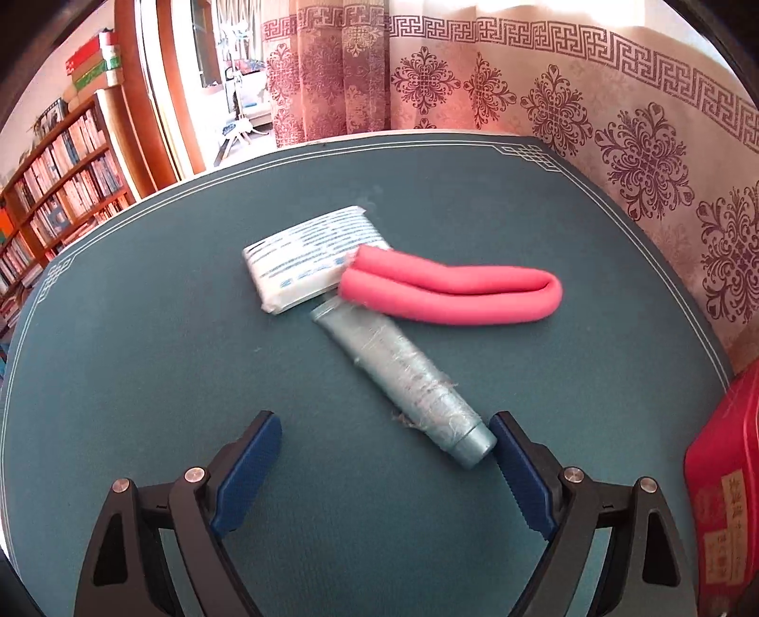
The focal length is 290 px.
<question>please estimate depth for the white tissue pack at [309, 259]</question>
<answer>143 mm or so.</answer>
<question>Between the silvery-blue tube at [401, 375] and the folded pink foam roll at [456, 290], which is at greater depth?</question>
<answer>The farther one is the folded pink foam roll.</answer>
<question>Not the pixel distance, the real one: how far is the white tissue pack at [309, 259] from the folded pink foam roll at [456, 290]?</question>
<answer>Roughly 76 mm.</answer>
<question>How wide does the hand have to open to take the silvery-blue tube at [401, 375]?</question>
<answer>Around 23 mm across.</answer>
